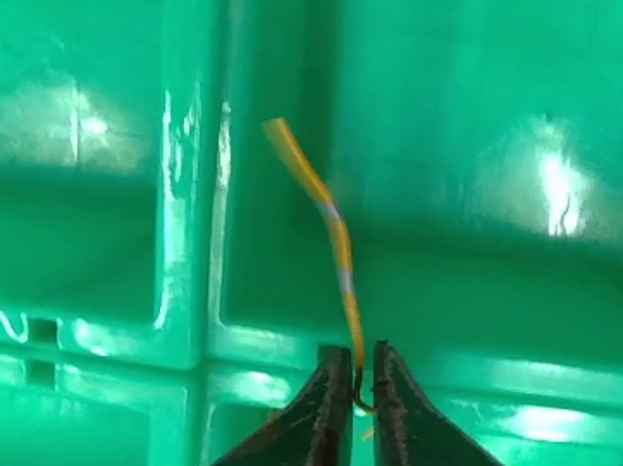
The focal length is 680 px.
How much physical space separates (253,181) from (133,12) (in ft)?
0.274

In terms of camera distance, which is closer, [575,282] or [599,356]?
[599,356]

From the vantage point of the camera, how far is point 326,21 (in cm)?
20.7

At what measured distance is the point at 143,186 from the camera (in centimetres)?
22.5

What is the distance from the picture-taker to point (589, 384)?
0.476 feet

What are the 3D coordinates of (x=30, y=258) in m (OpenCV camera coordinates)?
(-0.071, 0.007, 0.178)

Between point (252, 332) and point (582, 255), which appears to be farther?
point (582, 255)

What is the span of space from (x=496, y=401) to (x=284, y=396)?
4.9 centimetres

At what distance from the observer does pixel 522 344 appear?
0.494 ft

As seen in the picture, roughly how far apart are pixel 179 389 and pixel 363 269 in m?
0.068

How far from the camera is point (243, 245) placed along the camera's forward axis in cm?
16.0

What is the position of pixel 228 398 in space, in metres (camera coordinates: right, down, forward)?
(-0.019, 0.038, 0.156)

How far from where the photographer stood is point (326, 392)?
0.111m

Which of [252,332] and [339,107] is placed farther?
[339,107]

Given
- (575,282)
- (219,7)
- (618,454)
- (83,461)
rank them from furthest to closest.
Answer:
(83,461)
(618,454)
(575,282)
(219,7)

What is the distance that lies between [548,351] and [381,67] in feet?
0.341

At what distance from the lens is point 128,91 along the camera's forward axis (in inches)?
8.58

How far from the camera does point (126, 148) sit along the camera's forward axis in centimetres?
22.3

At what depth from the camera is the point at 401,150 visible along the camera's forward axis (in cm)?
21.5

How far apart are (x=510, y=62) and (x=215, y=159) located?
0.354 feet

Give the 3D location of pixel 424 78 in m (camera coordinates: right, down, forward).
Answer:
(0.035, -0.048, 0.209)

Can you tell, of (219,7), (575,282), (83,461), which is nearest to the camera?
(219,7)

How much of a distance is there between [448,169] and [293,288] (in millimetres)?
72
